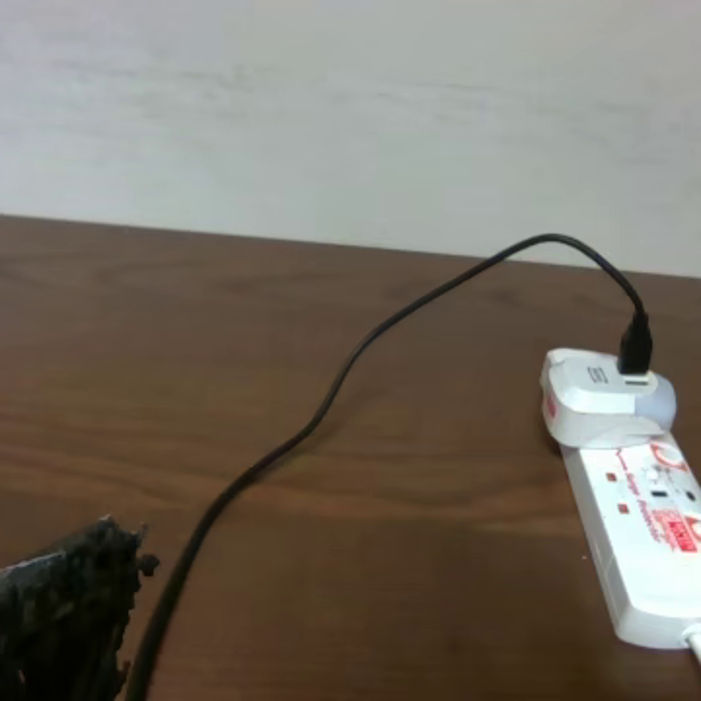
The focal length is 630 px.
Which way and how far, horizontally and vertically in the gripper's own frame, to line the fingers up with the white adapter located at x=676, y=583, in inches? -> 4.1 in to the right, 5.3 in down
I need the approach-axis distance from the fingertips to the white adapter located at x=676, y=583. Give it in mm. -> 133 mm
